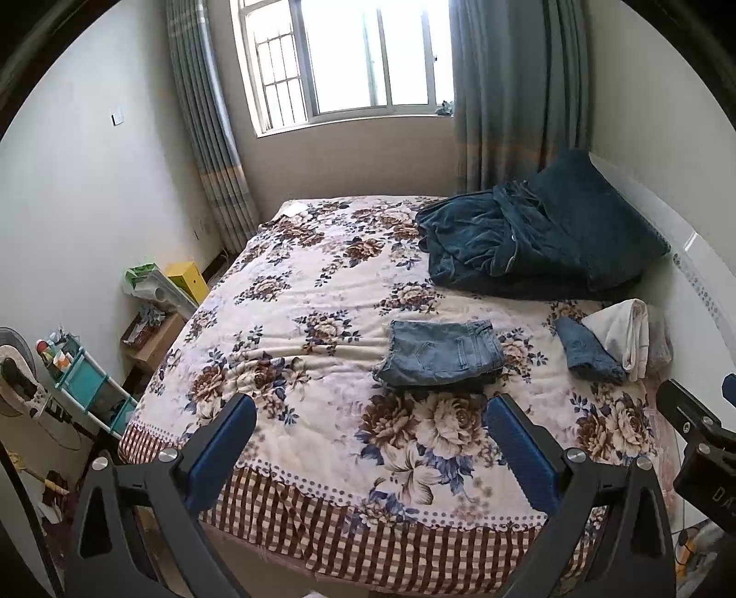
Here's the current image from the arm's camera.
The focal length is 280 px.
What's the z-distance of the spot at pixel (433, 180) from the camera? About 2.07 meters.
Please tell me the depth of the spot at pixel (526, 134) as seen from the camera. 1.48 meters from the camera.
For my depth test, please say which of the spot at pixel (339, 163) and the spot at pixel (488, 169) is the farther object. The spot at pixel (339, 163), I'd say.
